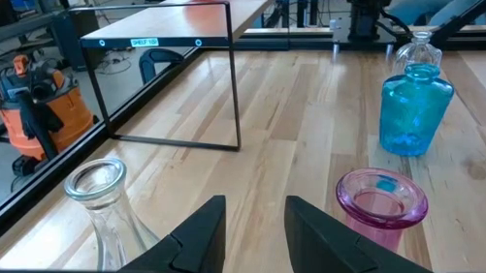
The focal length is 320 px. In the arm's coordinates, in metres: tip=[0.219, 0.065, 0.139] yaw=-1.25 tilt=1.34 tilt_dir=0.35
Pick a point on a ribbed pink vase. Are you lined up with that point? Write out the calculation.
Ribbed pink vase: at (380, 197)
Going straight down, the gripper lands: below the image
Error right in the image: about 0.050 m
Error up in the image: about 0.018 m
Image right, in the arm's axes = (cos(yaw), sin(yaw)) = (cos(-1.25), sin(-1.25)) = (0.315, -0.949)
Image up, in the arm's axes = (-sin(yaw), cos(yaw)) = (0.949, 0.315)
Move = error right * image right + error up * image up = 0.050 * (0.315, -0.949) + 0.018 * (0.949, 0.315) = (0.033, -0.042) m
New position = tip + move = (0.219, 0.065) + (0.033, -0.042) = (0.252, 0.023) m
Distance to move = sqrt(0.033^2 + (-0.042)^2) = 0.053 m
Lined up (within 0.02 m)? 0.053 >= 0.02, so no
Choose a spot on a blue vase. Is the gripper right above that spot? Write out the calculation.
Blue vase: at (417, 94)
Going straight down, the gripper lands: below the image
Error right in the image: about 0.181 m
Error up in the image: about 0.233 m
Image right, in the arm's axes = (cos(yaw), sin(yaw)) = (cos(-1.25), sin(-1.25)) = (0.315, -0.949)
Image up, in the arm's axes = (-sin(yaw), cos(yaw)) = (0.949, 0.315)
Move = error right * image right + error up * image up = 0.181 * (0.315, -0.949) + 0.233 * (0.949, 0.315) = (0.278, -0.098) m
New position = tip + move = (0.219, 0.065) + (0.278, -0.098) = (0.497, -0.033) m
Distance to move = sqrt(0.278^2 + (-0.098)^2) = 0.295 m
Lined up (within 0.02 m)? 0.295 >= 0.02, so no
